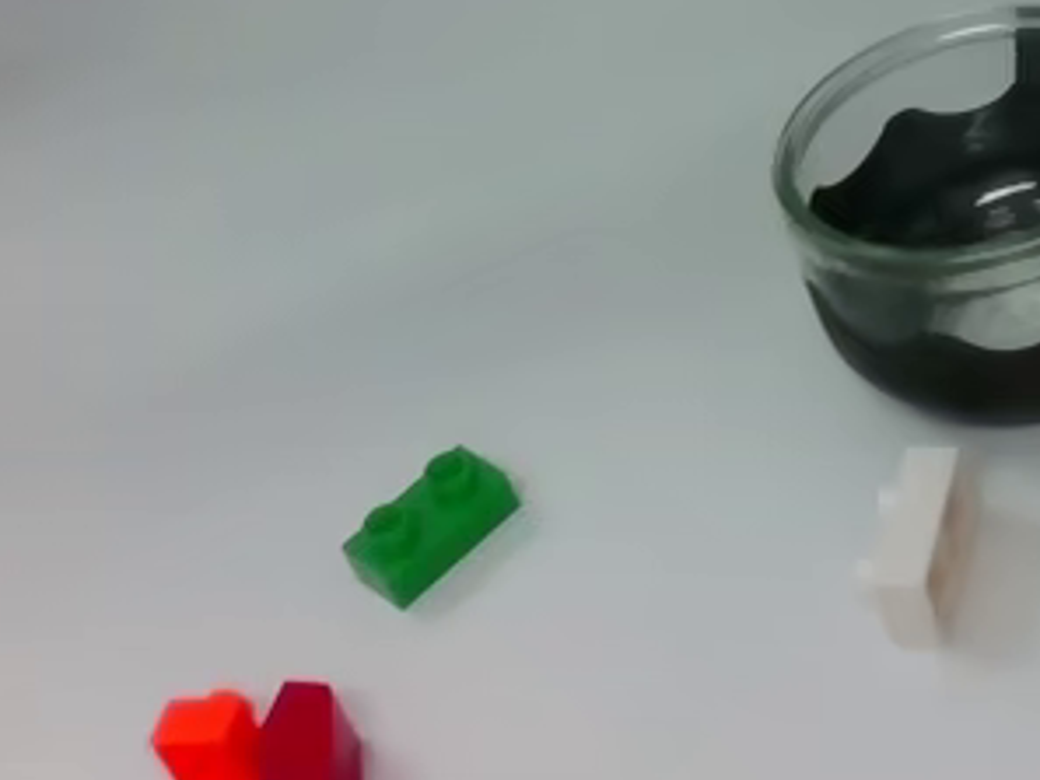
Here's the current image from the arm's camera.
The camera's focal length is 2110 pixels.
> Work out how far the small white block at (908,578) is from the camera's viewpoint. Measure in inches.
The small white block at (908,578) is at a depth of 13.6 in.
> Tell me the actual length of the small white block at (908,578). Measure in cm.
The estimated length of the small white block at (908,578) is 3.4 cm.
